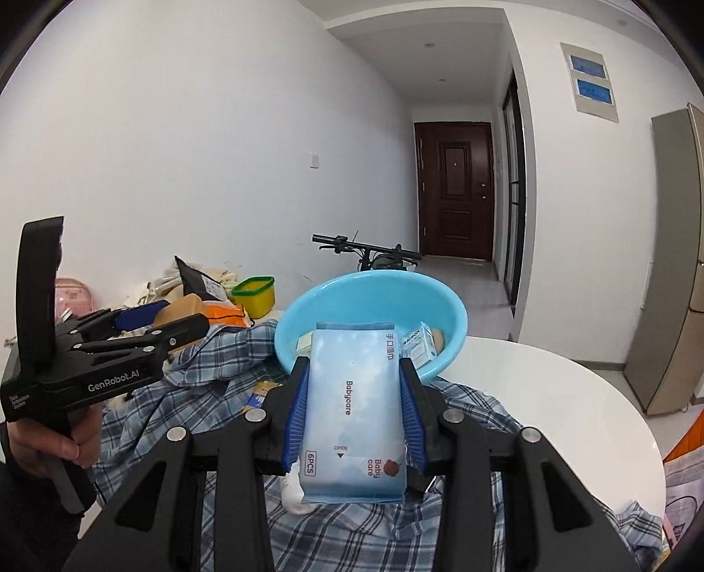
Along the camera's viewing axis, the spot at [525, 93] is 100.4 cm out.
The distance from the white bottle at pixel [295, 495] to the wipes pack at pixel [354, 412] is 22.3 cm.
The estimated depth of the white table at pixel [550, 396] from the camera is 36.7 cm.
The picture puts the spot at [270, 442] at a depth of 6.8 cm.
